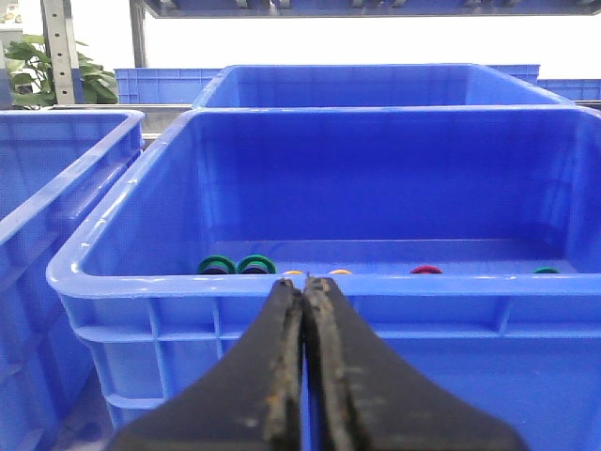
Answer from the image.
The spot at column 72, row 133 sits 49.2 centimeters from the camera.
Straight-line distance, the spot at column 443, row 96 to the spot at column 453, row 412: 80.1 centimeters.
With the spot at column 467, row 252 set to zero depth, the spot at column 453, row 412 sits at -46.6 centimeters.
